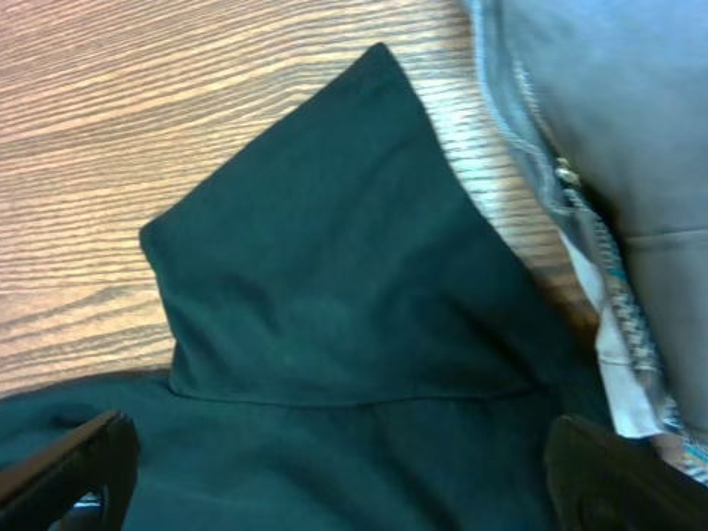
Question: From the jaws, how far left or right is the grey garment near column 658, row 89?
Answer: The left/right displacement of the grey garment near column 658, row 89 relative to the tool tip is 60 mm to the right.

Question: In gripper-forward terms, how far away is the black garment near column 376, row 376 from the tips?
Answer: In the gripper's forward direction, the gap from the tips to the black garment near column 376, row 376 measures 111 mm.

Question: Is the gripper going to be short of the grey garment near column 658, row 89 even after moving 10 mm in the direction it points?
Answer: Yes.

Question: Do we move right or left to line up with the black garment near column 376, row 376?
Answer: With the gripper as reference, the black garment near column 376, row 376 sits to the right.

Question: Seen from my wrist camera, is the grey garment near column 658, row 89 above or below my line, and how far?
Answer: In gripper coordinates, the vertical delta from the gripper's pointing axis to the grey garment near column 658, row 89 is 64 mm up.

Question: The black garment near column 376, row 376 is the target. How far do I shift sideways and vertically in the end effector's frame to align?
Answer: The alignment correction needed for the black garment near column 376, row 376 in the tool frame is 16 mm to the right and 71 mm down.

